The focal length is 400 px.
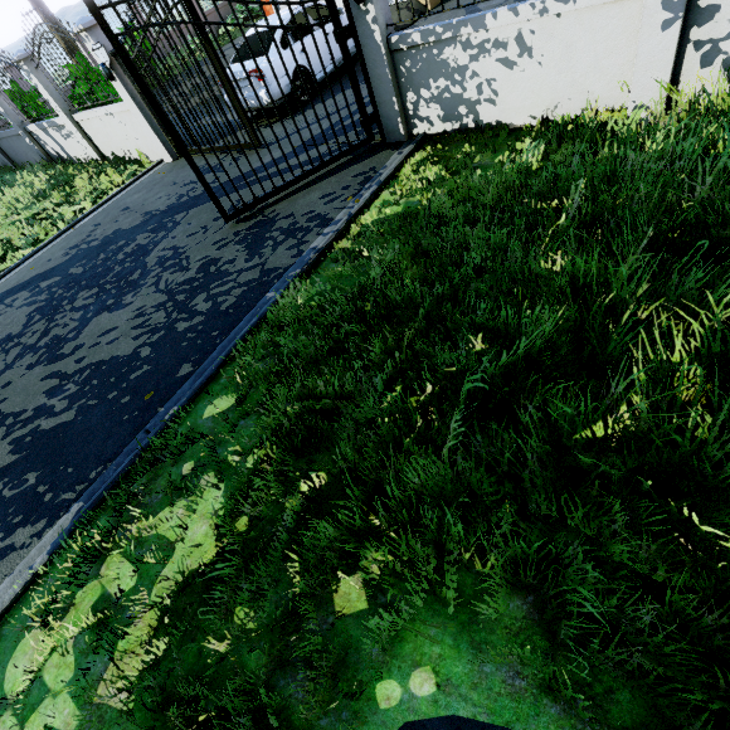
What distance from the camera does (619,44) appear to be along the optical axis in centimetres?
421

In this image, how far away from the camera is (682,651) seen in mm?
1627

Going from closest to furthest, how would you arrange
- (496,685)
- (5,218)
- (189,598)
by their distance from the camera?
(496,685) → (189,598) → (5,218)

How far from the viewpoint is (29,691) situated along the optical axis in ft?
8.36

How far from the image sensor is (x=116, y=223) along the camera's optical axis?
26.2ft

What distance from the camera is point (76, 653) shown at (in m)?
2.61

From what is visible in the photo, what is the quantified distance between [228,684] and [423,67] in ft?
21.9

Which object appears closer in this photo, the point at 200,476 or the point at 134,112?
the point at 200,476

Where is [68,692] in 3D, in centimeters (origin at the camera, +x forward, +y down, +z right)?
(246, 197, -178)

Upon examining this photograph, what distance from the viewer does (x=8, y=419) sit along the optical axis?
4.70m

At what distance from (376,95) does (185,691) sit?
6.89 m

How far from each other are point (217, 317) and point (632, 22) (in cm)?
532

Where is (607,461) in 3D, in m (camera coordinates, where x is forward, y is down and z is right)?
(2.31, 0.57, 1.43)

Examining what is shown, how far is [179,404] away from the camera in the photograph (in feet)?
12.6

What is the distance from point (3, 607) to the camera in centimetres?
302

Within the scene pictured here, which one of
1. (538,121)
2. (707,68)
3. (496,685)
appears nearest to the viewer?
(496,685)

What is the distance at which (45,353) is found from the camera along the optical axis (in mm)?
5442

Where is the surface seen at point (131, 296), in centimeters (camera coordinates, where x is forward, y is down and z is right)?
(573, -94, -322)

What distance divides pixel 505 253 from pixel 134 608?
395 centimetres

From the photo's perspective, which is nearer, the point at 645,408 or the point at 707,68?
the point at 645,408

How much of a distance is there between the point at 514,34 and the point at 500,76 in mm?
432

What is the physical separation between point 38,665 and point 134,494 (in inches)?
44.8

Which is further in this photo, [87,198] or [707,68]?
[87,198]
